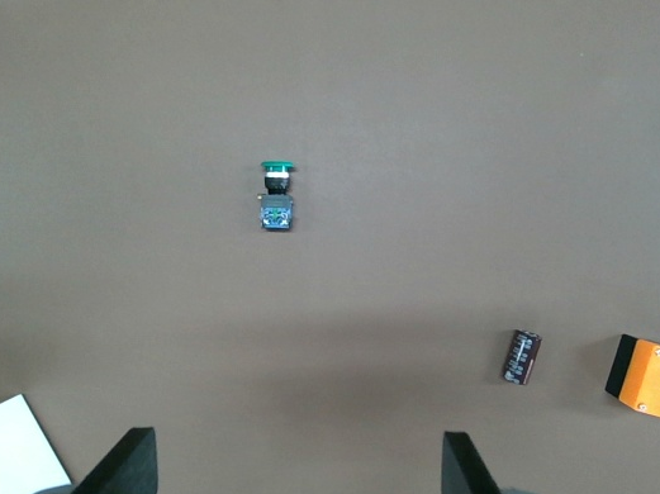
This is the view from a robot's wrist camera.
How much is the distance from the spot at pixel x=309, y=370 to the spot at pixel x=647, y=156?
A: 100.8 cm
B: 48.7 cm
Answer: B: 48.7 cm
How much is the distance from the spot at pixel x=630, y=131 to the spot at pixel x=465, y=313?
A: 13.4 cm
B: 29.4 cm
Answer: B: 29.4 cm
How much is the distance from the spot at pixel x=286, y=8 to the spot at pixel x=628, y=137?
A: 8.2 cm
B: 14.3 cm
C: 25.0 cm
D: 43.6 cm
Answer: D: 43.6 cm
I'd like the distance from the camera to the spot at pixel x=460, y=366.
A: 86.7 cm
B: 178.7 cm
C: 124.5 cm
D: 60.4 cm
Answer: D: 60.4 cm
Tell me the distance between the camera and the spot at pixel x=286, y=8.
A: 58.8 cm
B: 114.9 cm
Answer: A: 58.8 cm
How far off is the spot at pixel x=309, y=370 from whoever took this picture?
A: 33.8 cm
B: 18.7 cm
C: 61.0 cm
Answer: C: 61.0 cm
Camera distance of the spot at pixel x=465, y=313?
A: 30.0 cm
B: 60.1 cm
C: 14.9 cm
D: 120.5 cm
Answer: B: 60.1 cm
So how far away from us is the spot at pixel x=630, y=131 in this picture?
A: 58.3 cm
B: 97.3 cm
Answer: A: 58.3 cm
